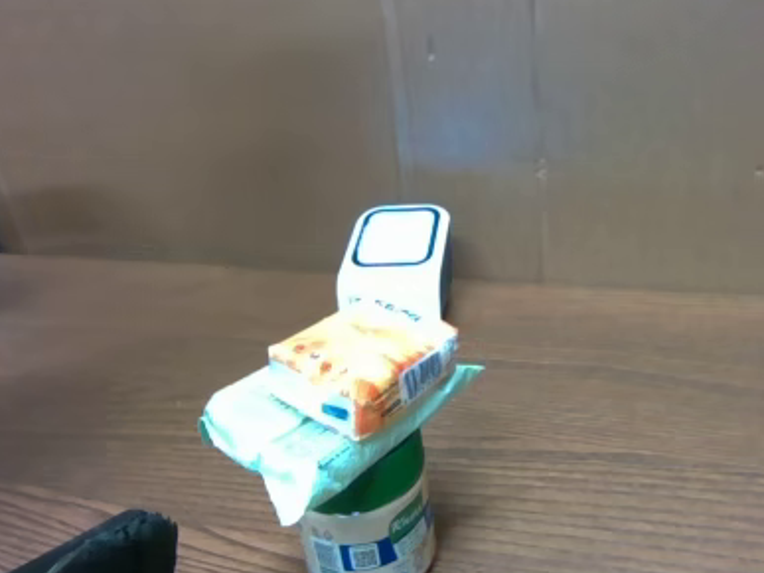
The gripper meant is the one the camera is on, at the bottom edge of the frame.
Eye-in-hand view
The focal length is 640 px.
**Question:** Compute the lateral displacement of the green lid from the center of the fingertips. In millimeters, please. A rough figure will do.
**Answer:** 41 mm left

**Question:** left shift needed to align gripper with the jar? True or false?
**Answer:** true

